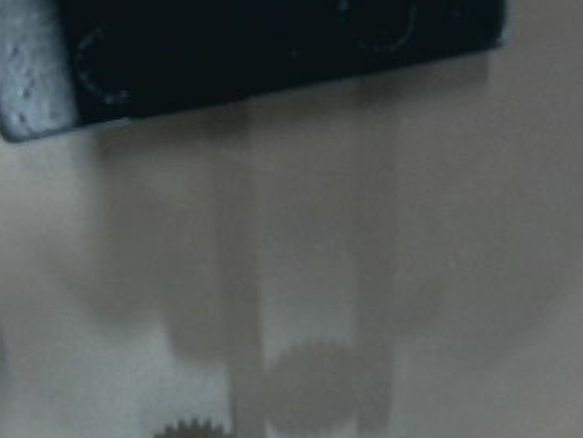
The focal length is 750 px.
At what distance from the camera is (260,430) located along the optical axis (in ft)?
0.550

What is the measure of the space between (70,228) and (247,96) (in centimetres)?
4.4

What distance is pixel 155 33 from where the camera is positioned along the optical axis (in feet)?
0.410

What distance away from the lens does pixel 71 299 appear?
5.90 inches

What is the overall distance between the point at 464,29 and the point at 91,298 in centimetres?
8.7

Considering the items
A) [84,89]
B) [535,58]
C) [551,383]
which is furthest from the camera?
[551,383]

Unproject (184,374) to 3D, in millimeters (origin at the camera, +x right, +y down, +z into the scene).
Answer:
(-23, 34, 160)

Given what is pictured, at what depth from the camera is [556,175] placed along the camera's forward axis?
6.15 inches

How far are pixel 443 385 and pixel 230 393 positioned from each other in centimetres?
4.9

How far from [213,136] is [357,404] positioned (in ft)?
0.231

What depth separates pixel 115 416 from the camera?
16.1 centimetres

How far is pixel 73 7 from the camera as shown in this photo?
0.122 m

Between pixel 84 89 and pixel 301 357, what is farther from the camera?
pixel 301 357

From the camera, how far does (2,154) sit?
13.8 centimetres

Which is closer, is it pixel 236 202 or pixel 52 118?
pixel 52 118

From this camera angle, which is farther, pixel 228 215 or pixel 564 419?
pixel 564 419

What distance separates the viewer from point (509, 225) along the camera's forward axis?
0.159m

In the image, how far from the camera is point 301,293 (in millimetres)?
157

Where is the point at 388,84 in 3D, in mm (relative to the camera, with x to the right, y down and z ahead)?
(18, -25, 145)

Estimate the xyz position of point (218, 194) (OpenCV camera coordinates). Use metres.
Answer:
(-0.014, -0.005, 0.147)

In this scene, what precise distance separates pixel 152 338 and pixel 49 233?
0.031 metres

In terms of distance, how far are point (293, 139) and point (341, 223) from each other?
2.0 cm

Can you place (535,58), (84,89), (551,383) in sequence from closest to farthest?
(84,89), (535,58), (551,383)
